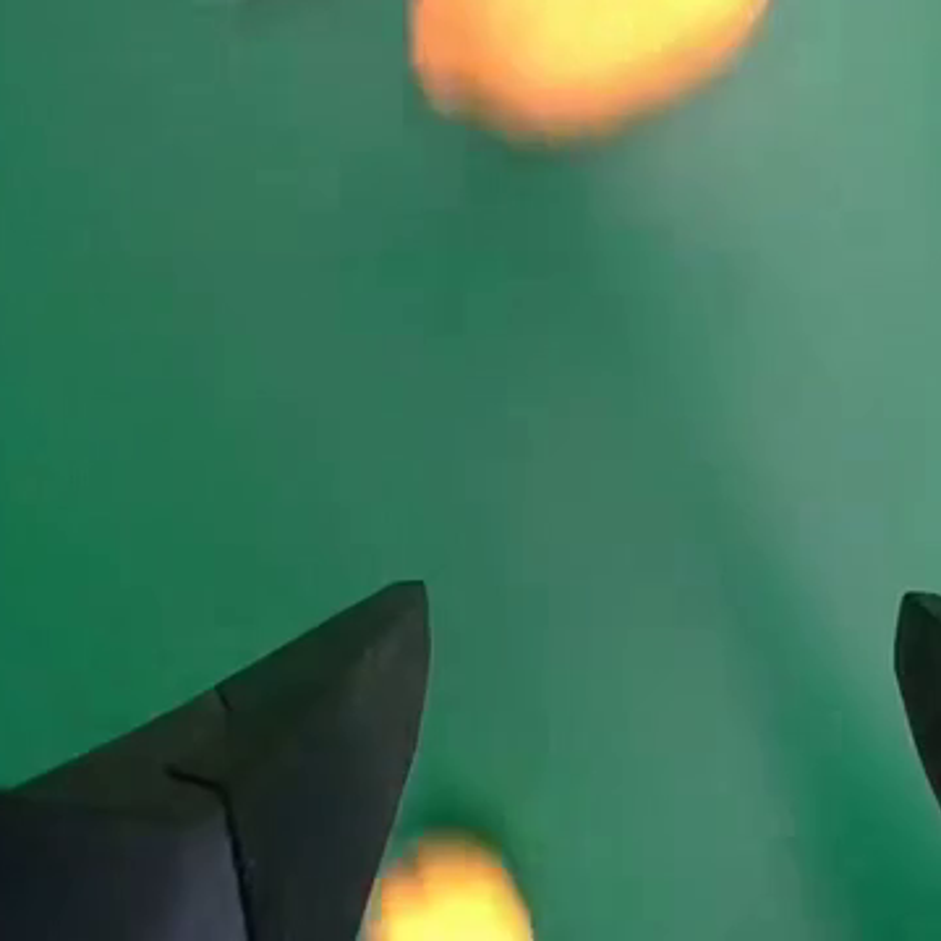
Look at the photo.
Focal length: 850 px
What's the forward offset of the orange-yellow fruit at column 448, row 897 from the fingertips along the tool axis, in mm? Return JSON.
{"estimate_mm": 98}
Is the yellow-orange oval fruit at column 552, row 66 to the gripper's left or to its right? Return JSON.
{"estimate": "left"}
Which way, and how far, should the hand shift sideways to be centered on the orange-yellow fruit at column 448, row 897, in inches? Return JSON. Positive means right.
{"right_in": -2.1}
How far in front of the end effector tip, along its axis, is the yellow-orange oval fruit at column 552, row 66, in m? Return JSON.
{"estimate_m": 0.078}
